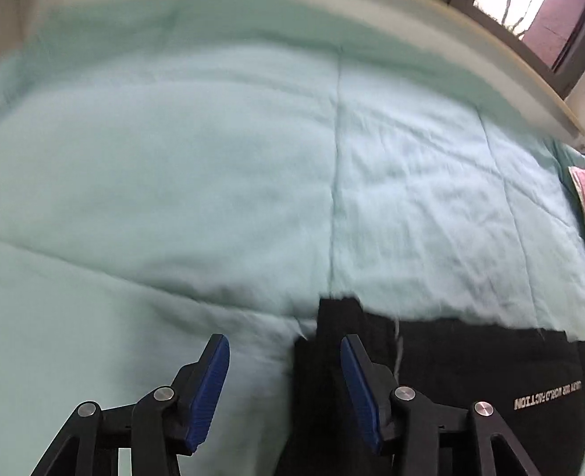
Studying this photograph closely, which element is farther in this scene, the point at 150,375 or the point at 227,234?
the point at 227,234

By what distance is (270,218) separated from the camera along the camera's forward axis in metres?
0.254

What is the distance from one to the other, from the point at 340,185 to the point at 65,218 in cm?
29.2

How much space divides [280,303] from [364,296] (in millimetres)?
76

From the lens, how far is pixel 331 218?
0.885 ft

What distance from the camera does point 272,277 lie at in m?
0.227

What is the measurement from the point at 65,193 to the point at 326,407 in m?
0.317

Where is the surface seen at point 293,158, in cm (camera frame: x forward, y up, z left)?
(29.7, 8.8, -0.2)

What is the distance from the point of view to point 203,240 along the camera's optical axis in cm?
22.8

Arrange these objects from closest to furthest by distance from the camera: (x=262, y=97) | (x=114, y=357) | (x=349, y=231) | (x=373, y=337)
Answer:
(x=114, y=357) → (x=373, y=337) → (x=349, y=231) → (x=262, y=97)

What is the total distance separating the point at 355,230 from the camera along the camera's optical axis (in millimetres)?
270

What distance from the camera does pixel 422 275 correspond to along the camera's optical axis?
26.3 cm

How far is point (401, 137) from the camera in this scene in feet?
1.219

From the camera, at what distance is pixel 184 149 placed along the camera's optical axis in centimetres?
27.2

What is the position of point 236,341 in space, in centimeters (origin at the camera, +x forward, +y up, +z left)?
(19.5, -7.8, 4.3)

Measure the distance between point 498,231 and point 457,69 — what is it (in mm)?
472

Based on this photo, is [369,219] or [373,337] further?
[369,219]

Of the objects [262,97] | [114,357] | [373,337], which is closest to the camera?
[114,357]

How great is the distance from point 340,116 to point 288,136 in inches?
3.97

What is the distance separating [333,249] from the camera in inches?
9.96

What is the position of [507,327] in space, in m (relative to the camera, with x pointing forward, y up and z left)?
(0.256, -0.104, -0.275)

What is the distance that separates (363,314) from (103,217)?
0.827 ft
